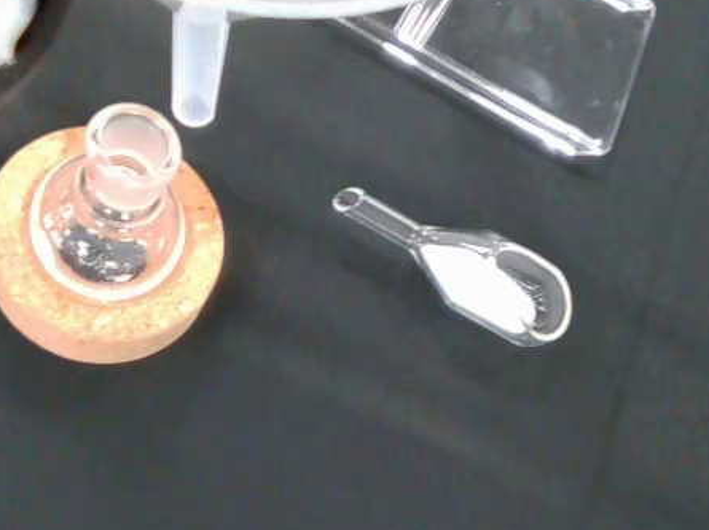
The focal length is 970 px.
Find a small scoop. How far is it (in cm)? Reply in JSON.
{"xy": [472, 279], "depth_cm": 39.6}
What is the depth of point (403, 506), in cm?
37.1
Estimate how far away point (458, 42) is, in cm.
44.0
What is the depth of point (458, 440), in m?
0.387
